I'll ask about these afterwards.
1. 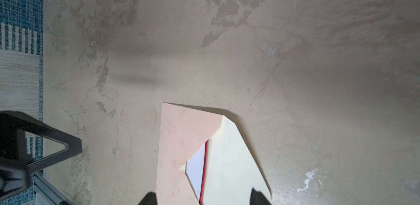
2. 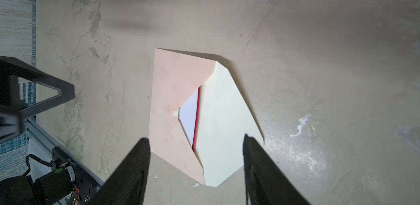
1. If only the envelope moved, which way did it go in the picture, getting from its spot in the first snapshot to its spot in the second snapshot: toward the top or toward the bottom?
toward the top
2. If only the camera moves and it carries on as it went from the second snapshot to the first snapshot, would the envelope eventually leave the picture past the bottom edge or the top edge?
the bottom edge
